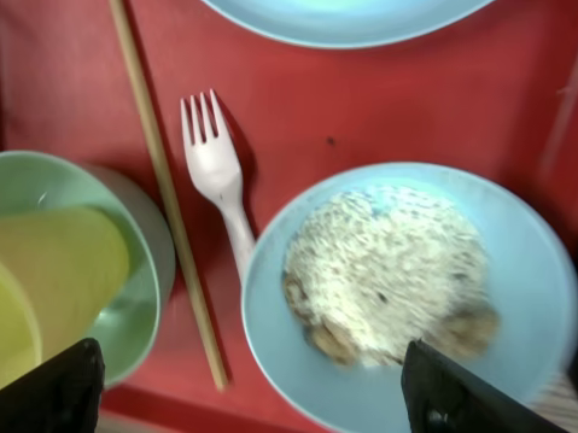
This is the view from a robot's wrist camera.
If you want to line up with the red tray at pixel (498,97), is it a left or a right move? Right, no doubt.
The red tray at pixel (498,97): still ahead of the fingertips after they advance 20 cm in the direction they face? nope
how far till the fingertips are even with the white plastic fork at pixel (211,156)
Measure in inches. Roughly 4.4 in.
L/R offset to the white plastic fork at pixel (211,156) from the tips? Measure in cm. About 2.0 cm left, I think.
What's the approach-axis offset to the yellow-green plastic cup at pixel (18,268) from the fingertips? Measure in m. About 0.047 m along the axis.
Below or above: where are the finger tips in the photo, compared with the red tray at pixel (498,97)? The finger tips appear below the red tray at pixel (498,97) in the photo.
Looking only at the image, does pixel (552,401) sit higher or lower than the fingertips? In the image, pixel (552,401) appears lower than the fingertips.
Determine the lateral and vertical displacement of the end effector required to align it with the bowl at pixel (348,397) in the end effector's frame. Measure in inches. Go 1.8 in right and 3.6 in down.
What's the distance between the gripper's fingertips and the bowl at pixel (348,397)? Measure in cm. It measures 12.1 cm.
